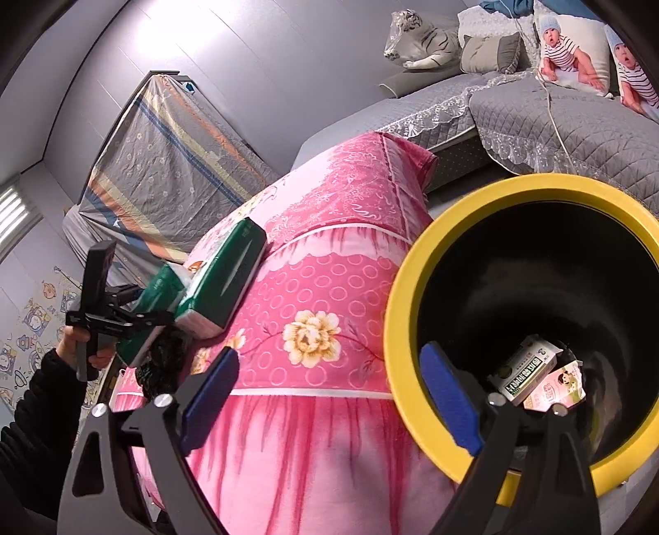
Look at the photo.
- the black crumpled bag at pixel (x=165, y=362) z-depth (meters): 0.27
- estimated depth of the yellow-rimmed black bin at pixel (x=412, y=296) (meters): 0.19
- camera depth of pixel (x=527, y=398) (meters): 0.24
- pixel (x=263, y=365) depth (from camera) (meters): 0.19
- z offset pixel (x=235, y=123) from pixel (x=445, y=365) (meters): 1.55
- farther of pixel (x=120, y=265) and pixel (x=449, y=212): pixel (x=120, y=265)
- pixel (x=268, y=245) depth value (meters): 0.36
